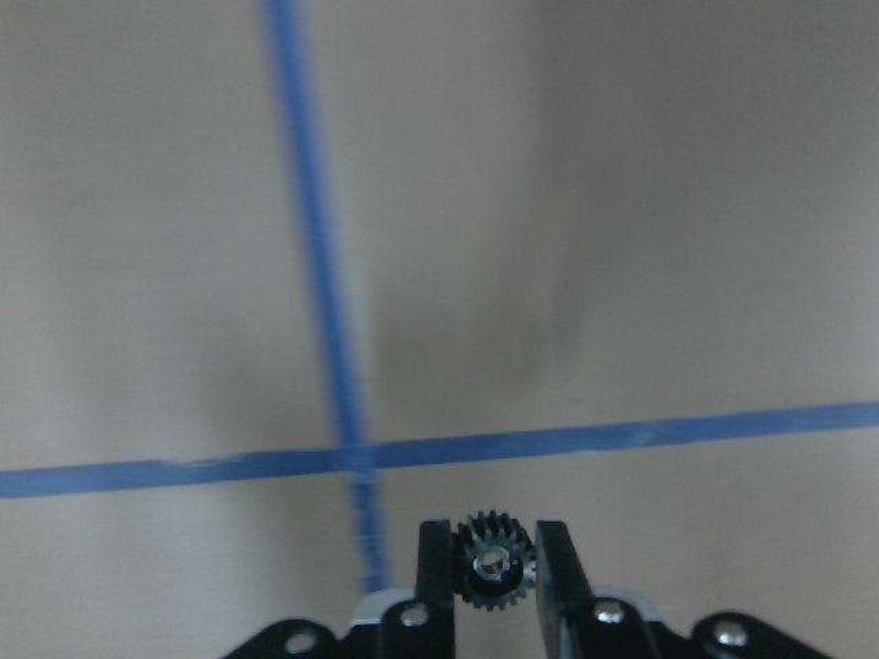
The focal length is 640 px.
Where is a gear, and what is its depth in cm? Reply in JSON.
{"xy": [492, 545], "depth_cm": 14.7}
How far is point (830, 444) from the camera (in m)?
0.240
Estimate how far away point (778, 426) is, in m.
0.237
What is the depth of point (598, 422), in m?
0.231
